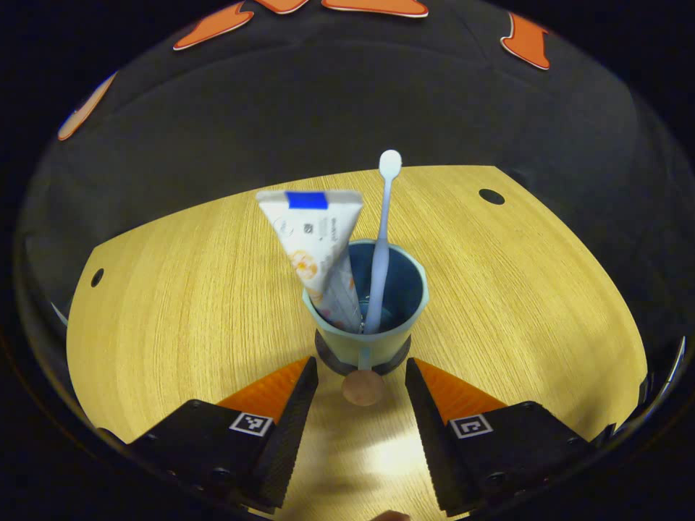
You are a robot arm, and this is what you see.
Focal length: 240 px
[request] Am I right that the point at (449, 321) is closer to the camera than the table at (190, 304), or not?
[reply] Yes
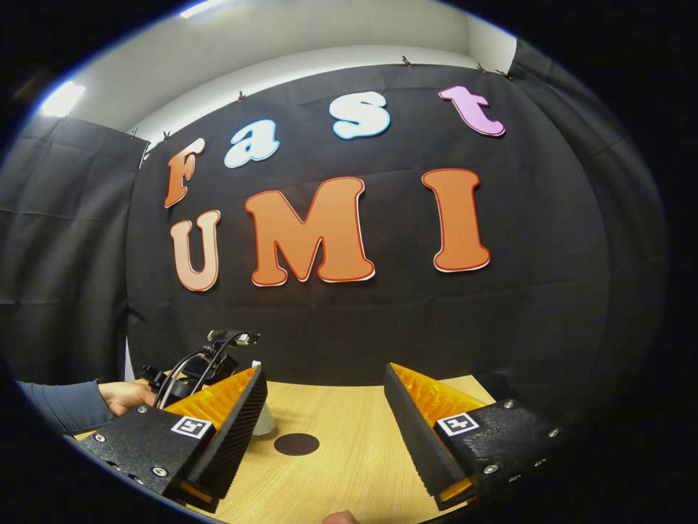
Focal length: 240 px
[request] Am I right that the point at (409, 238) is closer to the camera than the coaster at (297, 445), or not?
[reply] No
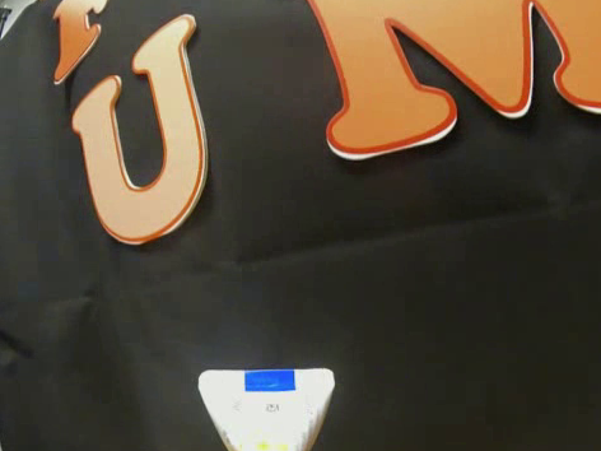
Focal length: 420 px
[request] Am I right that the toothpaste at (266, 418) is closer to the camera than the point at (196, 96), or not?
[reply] Yes
